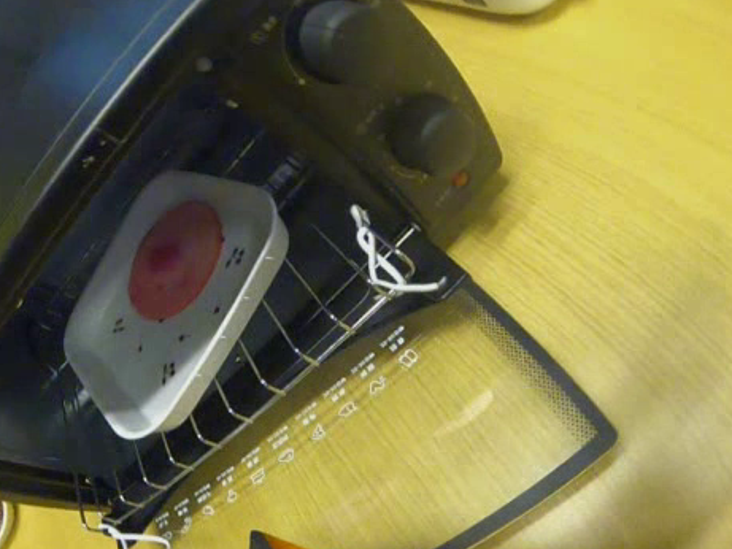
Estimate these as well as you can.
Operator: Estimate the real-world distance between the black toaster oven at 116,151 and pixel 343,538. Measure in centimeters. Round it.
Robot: 21
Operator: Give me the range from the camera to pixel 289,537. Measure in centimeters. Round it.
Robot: 23
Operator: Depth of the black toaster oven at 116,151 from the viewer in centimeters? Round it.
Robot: 14
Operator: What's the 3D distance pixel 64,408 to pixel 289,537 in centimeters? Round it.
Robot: 18
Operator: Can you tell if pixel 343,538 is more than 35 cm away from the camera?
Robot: Nope.
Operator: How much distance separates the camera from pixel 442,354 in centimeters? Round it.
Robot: 25
